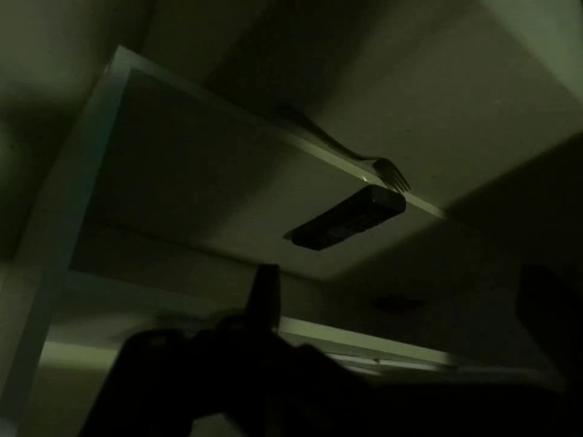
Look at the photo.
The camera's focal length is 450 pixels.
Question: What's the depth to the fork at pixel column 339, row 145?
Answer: 45.5 centimeters

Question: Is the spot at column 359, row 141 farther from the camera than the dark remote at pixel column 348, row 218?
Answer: no

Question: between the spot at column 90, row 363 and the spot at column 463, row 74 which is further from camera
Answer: the spot at column 90, row 363

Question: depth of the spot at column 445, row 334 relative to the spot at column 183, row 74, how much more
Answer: 51.8 centimeters

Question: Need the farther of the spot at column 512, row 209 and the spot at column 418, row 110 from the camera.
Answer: the spot at column 512, row 209

